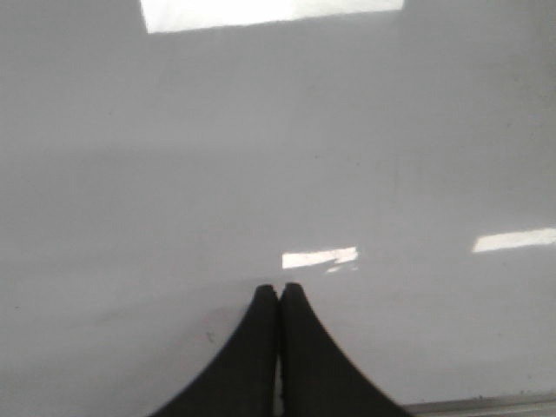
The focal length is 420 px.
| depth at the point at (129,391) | 128 mm. |
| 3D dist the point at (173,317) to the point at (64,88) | 81 mm. |
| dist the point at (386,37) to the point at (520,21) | 48 mm. |
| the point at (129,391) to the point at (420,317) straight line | 91 mm. |
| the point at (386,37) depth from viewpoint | 146 mm. |
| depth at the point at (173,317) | 131 mm. |
